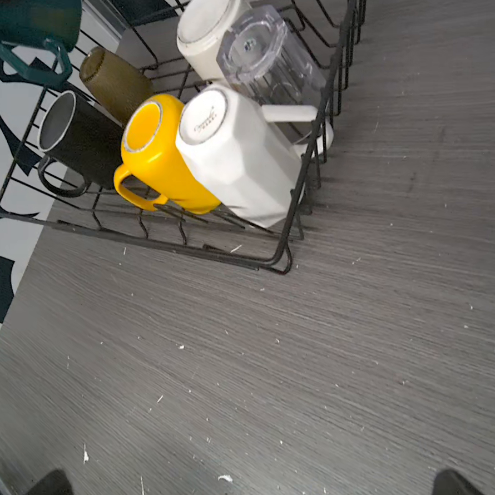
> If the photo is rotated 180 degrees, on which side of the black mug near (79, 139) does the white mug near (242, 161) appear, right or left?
left
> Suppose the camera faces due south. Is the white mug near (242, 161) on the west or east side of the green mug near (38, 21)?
west
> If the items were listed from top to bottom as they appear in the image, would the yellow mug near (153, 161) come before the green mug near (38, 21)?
no
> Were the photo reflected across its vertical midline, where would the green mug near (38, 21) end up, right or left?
right
